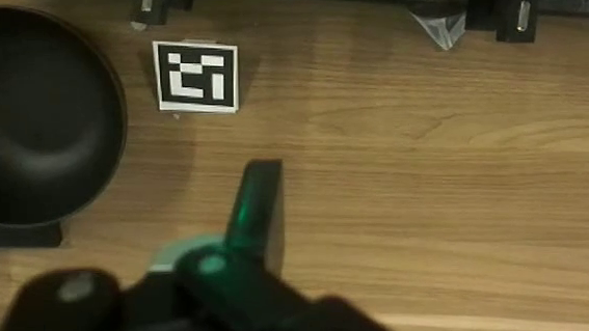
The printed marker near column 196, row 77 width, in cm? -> Around 6.6 centimetres across.
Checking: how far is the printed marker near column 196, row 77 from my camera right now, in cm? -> 61.5 centimetres.
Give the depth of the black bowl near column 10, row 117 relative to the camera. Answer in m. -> Its depth is about 0.628 metres.
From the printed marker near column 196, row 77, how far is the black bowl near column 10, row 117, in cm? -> Roughly 16.0 centimetres in a straight line.
